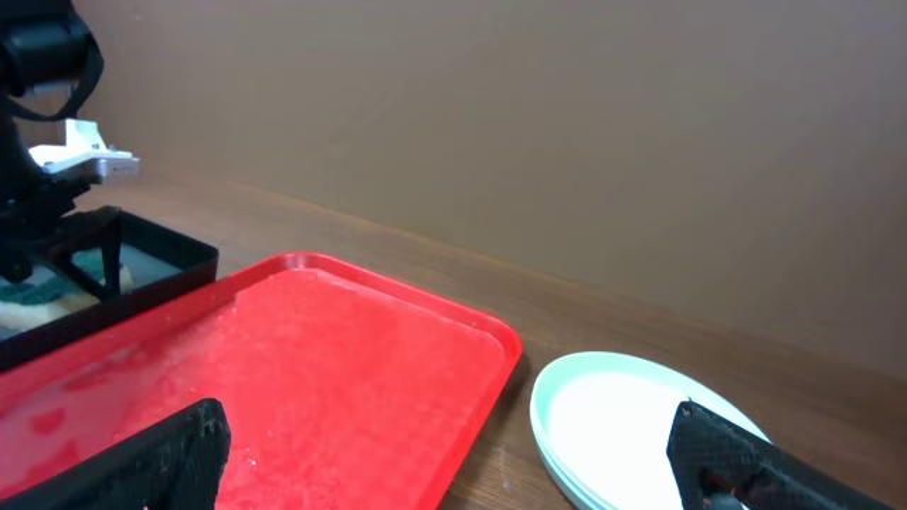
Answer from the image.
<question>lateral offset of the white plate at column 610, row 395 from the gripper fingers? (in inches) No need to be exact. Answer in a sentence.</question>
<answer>To line the gripper up with the white plate at column 610, row 395, it needs to move 5 inches right.</answer>
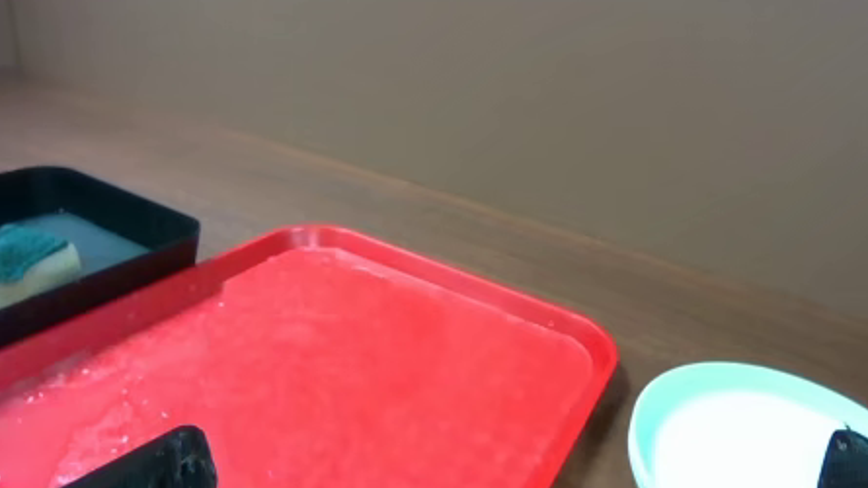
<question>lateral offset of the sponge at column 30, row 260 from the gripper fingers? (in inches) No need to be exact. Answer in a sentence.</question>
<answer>To line the gripper up with the sponge at column 30, row 260, it needs to move 13 inches left.</answer>
